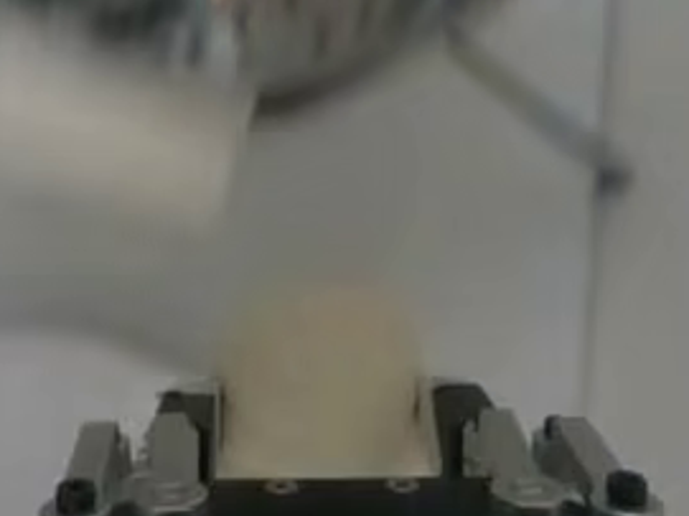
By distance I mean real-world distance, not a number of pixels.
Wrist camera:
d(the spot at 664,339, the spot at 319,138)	24.6 cm
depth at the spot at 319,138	46.5 cm
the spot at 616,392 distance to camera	54.0 cm
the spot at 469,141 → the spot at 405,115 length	4.4 cm
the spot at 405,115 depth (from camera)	48.6 cm
